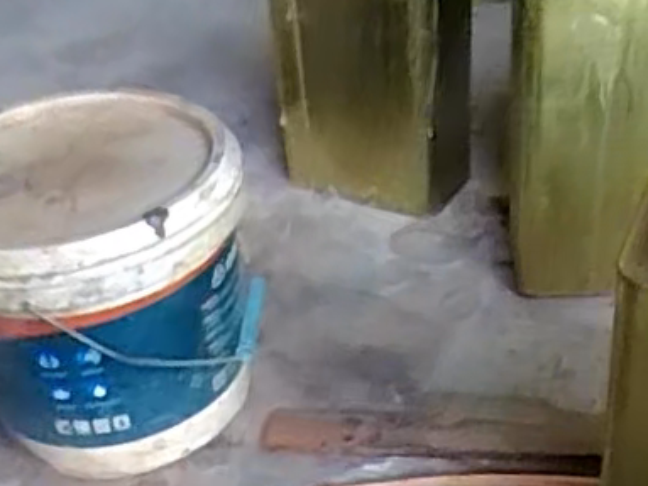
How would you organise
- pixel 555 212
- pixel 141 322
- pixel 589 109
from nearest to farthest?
pixel 141 322 < pixel 589 109 < pixel 555 212

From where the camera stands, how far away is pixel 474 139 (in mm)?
1027

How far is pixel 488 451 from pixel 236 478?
0.173 meters

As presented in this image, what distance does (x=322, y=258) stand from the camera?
898 millimetres

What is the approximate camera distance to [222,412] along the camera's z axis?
2.381 feet

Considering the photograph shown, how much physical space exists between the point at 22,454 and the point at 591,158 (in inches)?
18.05

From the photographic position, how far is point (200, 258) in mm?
635

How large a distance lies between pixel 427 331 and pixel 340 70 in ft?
0.907

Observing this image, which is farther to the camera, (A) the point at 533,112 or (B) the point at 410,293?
(B) the point at 410,293

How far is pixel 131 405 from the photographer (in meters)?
0.669

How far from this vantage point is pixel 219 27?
1327 mm

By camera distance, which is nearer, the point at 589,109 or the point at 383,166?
the point at 589,109

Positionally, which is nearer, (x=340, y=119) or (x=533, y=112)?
(x=533, y=112)

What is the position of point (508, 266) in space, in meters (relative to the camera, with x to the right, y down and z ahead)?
(0.160, 0.020, 0.857)

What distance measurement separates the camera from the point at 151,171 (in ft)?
2.189

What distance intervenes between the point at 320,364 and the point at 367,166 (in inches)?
11.73

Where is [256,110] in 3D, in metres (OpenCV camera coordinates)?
(-0.075, -0.150, 1.164)

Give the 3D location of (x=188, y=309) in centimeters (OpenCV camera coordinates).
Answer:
(-8.5, 4.2, 65.4)

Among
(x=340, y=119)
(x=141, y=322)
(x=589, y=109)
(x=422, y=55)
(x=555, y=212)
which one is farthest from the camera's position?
(x=340, y=119)

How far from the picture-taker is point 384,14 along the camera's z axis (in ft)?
2.789

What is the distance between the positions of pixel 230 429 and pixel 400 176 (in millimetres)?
374

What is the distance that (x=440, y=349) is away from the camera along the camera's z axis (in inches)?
30.79

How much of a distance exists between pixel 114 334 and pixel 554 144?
34.2cm
